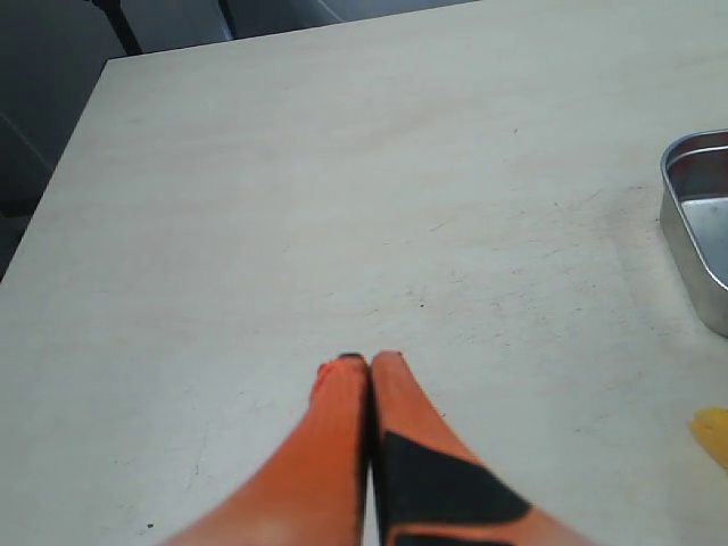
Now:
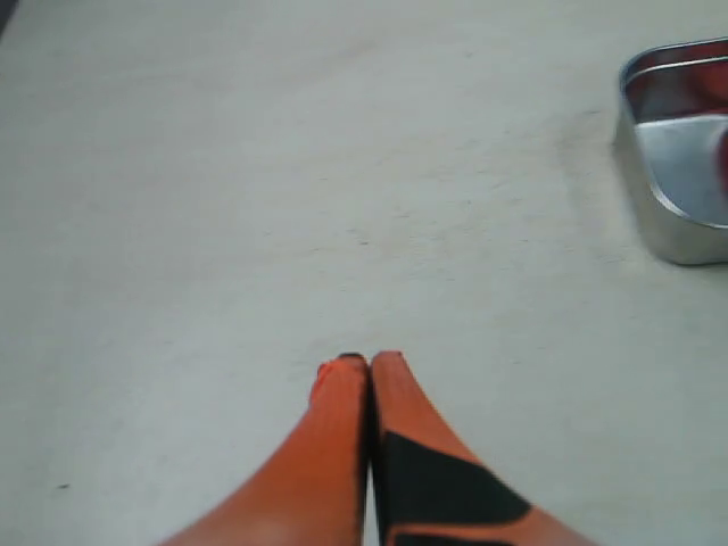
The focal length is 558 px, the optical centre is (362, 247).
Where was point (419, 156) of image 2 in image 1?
[471, 225]
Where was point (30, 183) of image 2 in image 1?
[111, 242]
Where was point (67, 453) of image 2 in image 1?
[140, 499]
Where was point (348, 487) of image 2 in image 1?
on the gripper
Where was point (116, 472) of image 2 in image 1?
[185, 520]
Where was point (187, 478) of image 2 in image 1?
hidden
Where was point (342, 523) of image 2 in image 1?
on the gripper
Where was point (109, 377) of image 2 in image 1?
[180, 426]
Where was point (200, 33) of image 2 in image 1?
[268, 109]
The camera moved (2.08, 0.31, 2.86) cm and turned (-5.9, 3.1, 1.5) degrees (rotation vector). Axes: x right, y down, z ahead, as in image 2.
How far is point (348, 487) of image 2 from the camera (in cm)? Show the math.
Same point in image 1: it moves with the camera, so can't triangulate
Depth by eye ≈ 7.0 cm
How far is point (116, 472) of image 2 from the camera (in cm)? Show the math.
Same point in image 1: (185, 520)
Lens distortion: small
Without the rotation = (185, 520) rotated by (5.9, -3.1, -1.5) degrees = (166, 461)
Parallax in x = 166 − 116 = 50 px
Pixels from centre = 166 − 362 = -196 px
Depth = (focal length × move right − pixels from centre × move ahead) ÷ parallax = (558 × 2.08 − (-196) × 2.86) ÷ 50 = (1160.64 − (-560.56)) ÷ 50 = 1721.2 ÷ 50 = 34.4 cm
